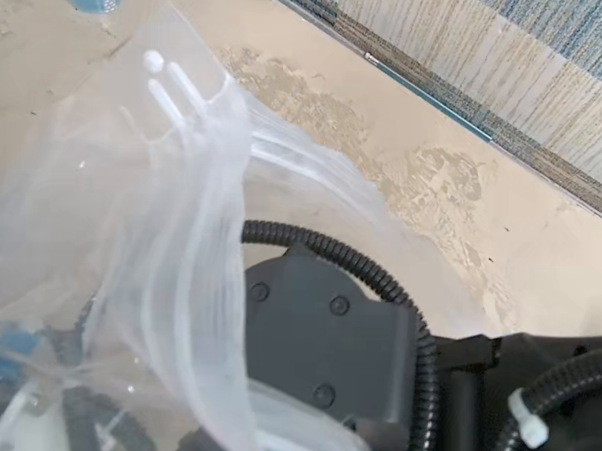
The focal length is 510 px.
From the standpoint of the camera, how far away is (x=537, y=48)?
487 millimetres

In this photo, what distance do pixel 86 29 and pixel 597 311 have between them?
0.57 meters

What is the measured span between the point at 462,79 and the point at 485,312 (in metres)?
0.27

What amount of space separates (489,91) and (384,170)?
0.569 feet

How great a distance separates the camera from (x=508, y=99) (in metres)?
0.55

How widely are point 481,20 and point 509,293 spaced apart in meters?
0.27

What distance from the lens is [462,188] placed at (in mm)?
508

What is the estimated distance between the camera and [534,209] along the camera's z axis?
51.1 centimetres

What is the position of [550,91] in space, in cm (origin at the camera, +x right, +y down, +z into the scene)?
(26.9, -13.6, 51.2)

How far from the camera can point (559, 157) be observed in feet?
1.84

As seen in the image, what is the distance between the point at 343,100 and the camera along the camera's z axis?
0.54 m

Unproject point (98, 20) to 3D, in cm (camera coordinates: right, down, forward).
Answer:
(-20.0, -19.6, 53.6)

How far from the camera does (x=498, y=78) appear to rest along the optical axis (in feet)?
1.77

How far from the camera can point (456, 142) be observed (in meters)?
0.53

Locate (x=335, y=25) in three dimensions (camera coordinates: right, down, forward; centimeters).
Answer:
(4.6, -24.4, 64.6)

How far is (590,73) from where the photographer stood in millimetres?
469
